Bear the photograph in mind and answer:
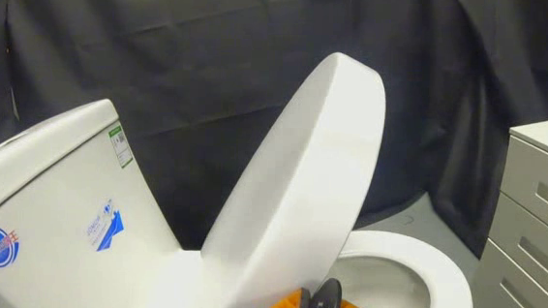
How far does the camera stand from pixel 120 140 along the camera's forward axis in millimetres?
410

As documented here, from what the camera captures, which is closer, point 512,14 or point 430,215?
point 512,14

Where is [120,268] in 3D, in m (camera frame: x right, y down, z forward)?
(-0.192, 0.154, 0.331)

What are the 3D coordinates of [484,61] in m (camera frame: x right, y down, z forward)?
(0.665, -0.357, 0.822)

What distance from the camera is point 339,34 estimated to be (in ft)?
3.117

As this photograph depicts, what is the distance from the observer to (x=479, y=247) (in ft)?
2.858

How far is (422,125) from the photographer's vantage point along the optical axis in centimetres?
108.1

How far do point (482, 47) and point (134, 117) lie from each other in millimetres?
1162

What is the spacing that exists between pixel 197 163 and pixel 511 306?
0.975m

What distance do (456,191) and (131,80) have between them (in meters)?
1.245

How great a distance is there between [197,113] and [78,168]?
2.317ft

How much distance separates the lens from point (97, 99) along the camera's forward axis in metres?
0.940

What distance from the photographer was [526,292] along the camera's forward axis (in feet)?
1.089

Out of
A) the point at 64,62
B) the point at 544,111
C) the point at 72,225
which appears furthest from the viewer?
the point at 64,62

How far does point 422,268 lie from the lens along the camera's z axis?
374 mm

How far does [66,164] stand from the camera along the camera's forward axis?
0.939 feet

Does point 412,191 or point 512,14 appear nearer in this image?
point 512,14
